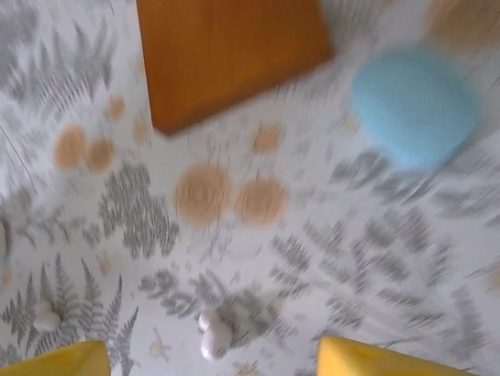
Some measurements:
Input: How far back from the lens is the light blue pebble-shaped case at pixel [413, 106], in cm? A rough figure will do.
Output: 15 centimetres
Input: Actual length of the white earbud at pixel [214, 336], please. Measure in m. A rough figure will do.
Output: 0.03 metres
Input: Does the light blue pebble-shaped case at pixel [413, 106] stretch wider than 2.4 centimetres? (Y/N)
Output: Y
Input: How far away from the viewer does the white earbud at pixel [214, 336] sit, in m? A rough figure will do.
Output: 0.20 metres
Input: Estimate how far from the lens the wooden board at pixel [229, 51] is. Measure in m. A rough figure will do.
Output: 0.22 metres
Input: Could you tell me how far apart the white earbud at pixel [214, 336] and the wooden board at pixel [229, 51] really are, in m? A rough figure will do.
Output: 0.17 metres
